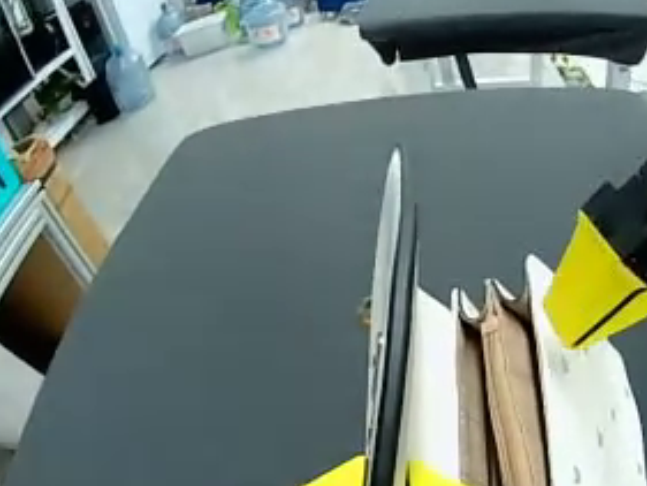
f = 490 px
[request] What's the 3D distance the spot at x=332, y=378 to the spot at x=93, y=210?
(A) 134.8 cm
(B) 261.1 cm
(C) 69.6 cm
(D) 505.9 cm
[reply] (B)
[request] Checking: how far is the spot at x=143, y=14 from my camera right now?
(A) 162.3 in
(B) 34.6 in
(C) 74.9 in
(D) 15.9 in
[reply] (A)
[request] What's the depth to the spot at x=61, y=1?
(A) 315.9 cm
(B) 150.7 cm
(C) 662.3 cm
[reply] (A)
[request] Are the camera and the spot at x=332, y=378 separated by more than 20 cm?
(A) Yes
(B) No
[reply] (A)
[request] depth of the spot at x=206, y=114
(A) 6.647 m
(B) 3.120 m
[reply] (B)
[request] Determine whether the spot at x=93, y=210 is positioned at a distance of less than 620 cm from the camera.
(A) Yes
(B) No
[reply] (A)
